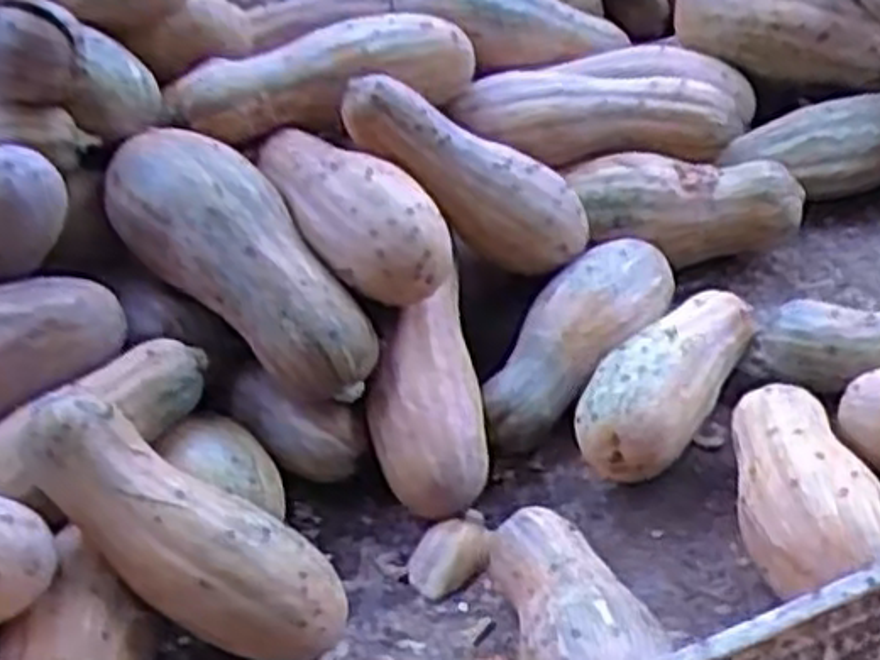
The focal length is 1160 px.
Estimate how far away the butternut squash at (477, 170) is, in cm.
130.4
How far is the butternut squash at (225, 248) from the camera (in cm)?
118.3
